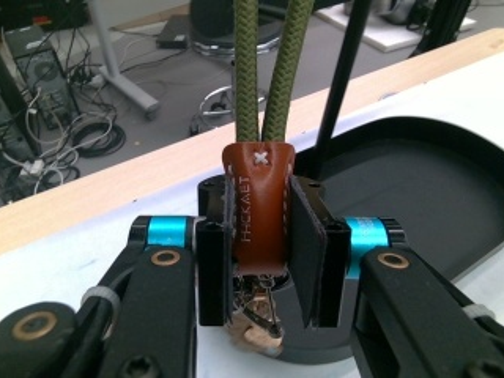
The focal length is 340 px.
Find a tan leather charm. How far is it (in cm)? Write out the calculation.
Position in the image: (259, 161)
Edges: (258, 142), (258, 274)
Size in pixels = 274 - 142 = 132 px
Real size ≈ 3.4 cm
Distance from the camera = focal length · real size / size in pixels = 340 · 3.4 / 132 = 8.8 cm
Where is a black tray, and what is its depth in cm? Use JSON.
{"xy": [413, 170], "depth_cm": 33.5}
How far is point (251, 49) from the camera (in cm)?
8.4
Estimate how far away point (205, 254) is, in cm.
7.5
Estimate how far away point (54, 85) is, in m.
1.431
